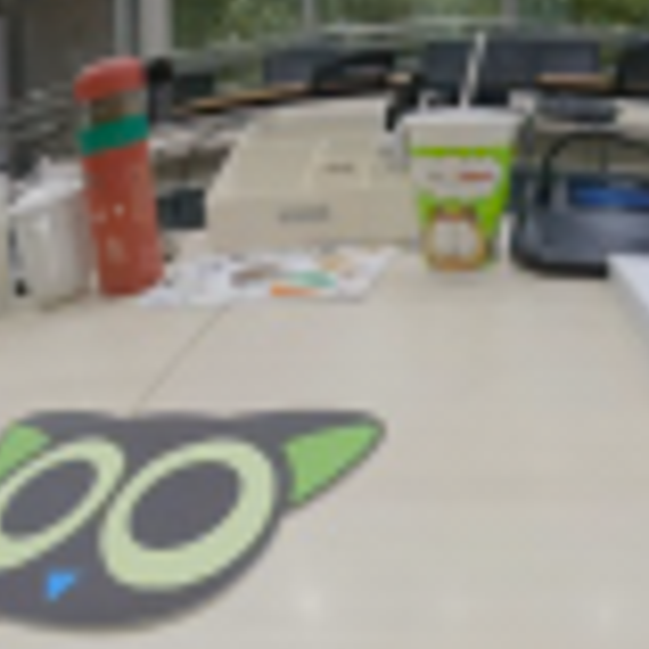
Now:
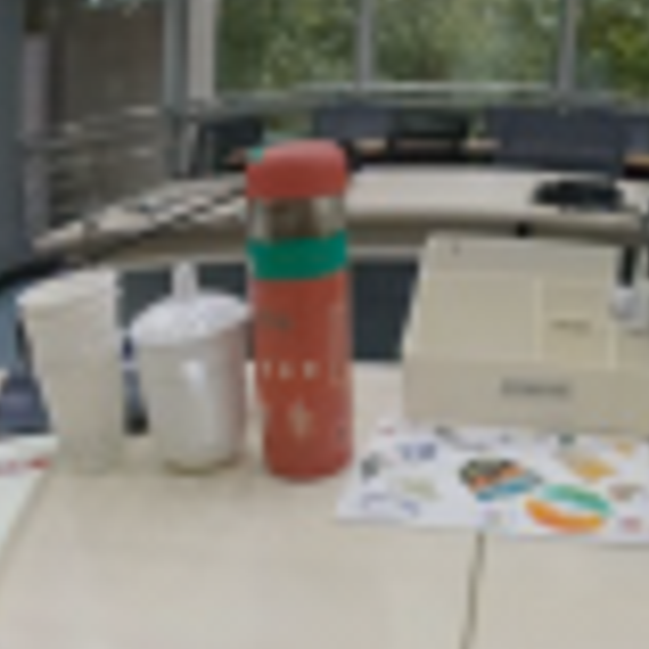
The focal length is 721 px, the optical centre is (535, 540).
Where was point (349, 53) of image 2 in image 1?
[299, 3]
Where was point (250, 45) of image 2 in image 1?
[209, 4]
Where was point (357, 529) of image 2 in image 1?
[143, 314]
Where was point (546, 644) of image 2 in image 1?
[231, 353]
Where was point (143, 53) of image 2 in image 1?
[99, 22]
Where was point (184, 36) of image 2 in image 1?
[138, 2]
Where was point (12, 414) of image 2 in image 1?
out of view
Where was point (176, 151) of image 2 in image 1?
hidden
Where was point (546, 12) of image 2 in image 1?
out of view
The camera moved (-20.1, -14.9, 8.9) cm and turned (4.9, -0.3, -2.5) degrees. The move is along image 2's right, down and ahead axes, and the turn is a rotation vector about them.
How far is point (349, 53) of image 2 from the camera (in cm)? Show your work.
Match in image 1: (299, 3)
Lens distortion: too large to triangulate
Depth by eye: about 388.8 cm
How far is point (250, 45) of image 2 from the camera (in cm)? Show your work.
Match in image 1: (209, 4)
Lens distortion: too large to triangulate
Depth by eye: about 375.8 cm
